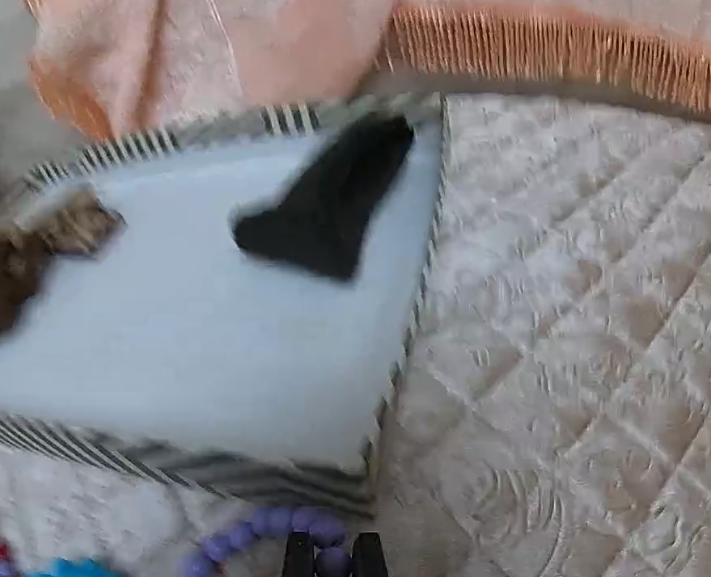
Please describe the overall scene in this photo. A shallow tray or lid with a pale interior and striped edges rests on a cream quilted cover, holding a dark, soft-looking item and something brown. A peach fabric with a fringe lies along the top, and a string of purple beads is at the bottom beside the dark gripper tips. The image is somewhat blurred.
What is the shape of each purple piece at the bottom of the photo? Round, like a bead
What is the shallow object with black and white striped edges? A shallow tray or box lid
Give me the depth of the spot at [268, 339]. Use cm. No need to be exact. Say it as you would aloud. twenty centimetres
